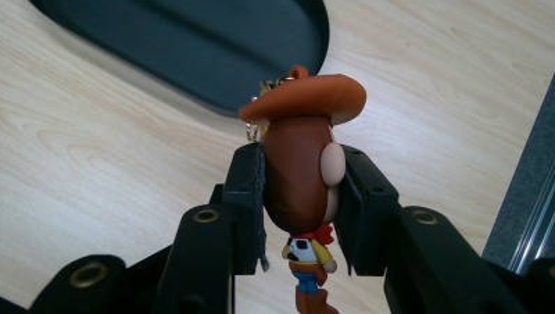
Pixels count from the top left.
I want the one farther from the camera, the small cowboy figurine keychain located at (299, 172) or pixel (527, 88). Between the small cowboy figurine keychain located at (299, 172) and pixel (527, 88), the greater distance from the camera belongs to pixel (527, 88).
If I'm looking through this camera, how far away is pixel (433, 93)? Pixel (433, 93) appears at a camera distance of 12.3 in.
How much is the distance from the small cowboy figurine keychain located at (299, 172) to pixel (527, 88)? The distance from the small cowboy figurine keychain located at (299, 172) to pixel (527, 88) is 14.0 in.
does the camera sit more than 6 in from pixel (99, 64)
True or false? True.
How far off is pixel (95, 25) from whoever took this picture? Looking through the camera, pixel (95, 25) is about 11.1 in away.
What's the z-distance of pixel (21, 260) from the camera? Seen from the camera, pixel (21, 260) lies at a depth of 10.2 in.
